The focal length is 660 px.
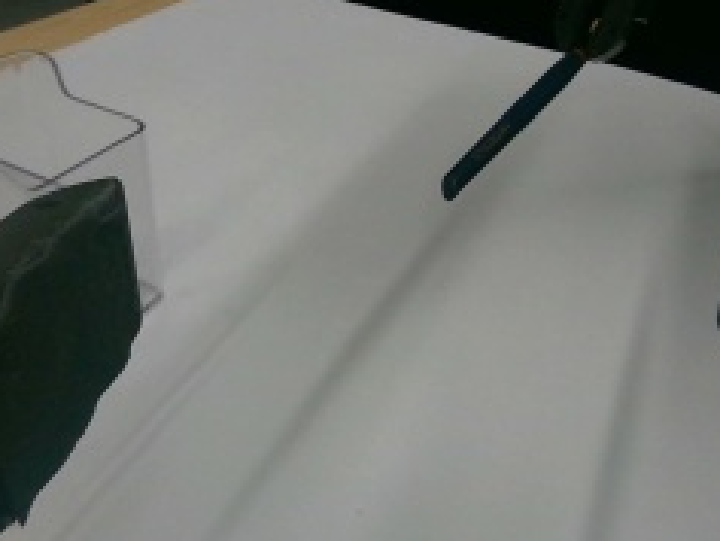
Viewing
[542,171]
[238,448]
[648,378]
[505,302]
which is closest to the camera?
[238,448]

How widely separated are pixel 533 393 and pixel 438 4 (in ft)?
3.153

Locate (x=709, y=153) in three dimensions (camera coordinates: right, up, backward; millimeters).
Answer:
(249, 83, -456)

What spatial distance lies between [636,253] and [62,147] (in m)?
0.290

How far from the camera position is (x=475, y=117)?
46.9 centimetres

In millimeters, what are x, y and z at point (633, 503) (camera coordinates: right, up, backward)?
(100, -85, -241)

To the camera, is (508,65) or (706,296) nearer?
(706,296)

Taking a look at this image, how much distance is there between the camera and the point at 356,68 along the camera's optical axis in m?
0.522

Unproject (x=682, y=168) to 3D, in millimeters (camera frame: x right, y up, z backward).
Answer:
(218, 69, -435)

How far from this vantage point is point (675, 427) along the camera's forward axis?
26.9 cm

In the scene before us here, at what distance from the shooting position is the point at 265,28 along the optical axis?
57.2cm

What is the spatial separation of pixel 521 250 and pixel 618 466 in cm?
13.3

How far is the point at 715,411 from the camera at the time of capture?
27.7 cm

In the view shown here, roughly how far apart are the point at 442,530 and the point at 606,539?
0.188 feet

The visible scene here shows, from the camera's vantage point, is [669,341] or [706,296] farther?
[706,296]

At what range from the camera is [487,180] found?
406 mm

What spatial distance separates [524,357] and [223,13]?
17.61 inches

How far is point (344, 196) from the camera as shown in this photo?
1.246 feet

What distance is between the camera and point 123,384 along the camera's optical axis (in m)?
0.266

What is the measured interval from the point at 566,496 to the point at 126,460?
0.159 metres

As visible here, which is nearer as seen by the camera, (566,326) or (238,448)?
(238,448)

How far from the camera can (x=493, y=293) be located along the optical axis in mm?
324

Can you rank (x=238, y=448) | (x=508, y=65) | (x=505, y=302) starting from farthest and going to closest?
(x=508, y=65) > (x=505, y=302) > (x=238, y=448)
